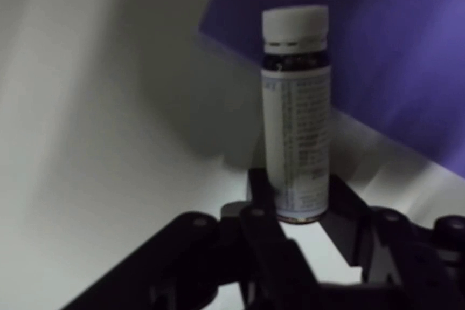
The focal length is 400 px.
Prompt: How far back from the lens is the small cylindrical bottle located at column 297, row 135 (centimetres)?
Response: 14.0

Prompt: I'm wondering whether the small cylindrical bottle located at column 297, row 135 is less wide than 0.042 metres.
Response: yes

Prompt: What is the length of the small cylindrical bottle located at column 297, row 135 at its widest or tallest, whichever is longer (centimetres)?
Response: 7.8

